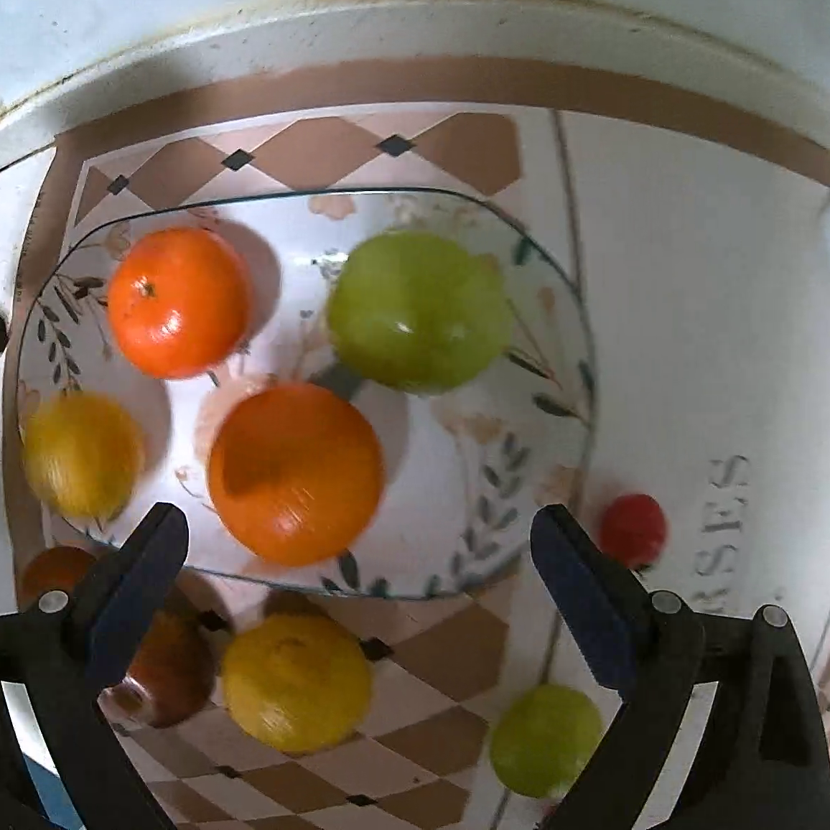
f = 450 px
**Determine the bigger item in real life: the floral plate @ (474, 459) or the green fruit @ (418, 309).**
floral plate

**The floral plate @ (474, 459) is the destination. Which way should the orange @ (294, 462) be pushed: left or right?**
right

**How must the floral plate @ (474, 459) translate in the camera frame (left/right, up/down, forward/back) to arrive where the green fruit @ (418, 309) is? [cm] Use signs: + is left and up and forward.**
+2.8, +5.1, -3.9

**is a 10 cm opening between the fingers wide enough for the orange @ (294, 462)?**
yes

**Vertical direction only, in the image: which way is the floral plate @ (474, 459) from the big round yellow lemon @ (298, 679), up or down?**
up

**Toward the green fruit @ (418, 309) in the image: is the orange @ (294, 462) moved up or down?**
up

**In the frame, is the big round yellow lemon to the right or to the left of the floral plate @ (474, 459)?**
left

